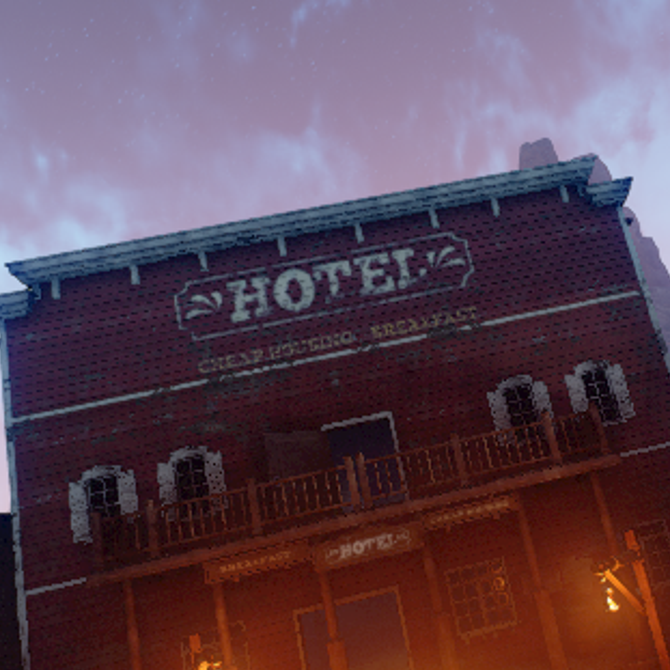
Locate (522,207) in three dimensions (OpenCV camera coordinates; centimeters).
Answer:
(508, -339, 1806)

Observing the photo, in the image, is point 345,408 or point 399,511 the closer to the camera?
point 399,511

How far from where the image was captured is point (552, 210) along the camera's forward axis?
1793 cm

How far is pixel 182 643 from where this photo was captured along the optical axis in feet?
51.9

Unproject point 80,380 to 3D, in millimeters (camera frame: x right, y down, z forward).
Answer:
(-5911, 1165, 18123)

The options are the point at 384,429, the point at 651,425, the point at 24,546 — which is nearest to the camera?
the point at 651,425

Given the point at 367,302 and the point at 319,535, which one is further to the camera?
the point at 367,302

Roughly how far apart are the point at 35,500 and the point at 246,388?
5.32 metres

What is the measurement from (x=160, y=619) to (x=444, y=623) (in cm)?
687

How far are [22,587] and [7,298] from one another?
6855mm

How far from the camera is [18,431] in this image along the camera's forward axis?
17914mm

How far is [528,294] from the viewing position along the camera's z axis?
17.3 meters

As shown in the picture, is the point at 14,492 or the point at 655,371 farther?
the point at 14,492

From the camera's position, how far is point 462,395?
54.8ft

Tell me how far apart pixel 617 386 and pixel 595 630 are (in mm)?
5867

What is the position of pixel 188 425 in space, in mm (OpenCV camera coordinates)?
(-3340, 2225, 17419)

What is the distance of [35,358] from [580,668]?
14492mm

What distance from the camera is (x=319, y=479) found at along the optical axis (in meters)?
16.2

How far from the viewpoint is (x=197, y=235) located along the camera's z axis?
61.1 ft

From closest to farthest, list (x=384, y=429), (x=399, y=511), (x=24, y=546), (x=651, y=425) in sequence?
(x=399, y=511) < (x=651, y=425) < (x=24, y=546) < (x=384, y=429)

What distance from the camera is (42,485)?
57.2 feet

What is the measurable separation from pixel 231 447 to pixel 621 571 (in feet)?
30.8

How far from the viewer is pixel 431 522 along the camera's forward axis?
12.8 metres
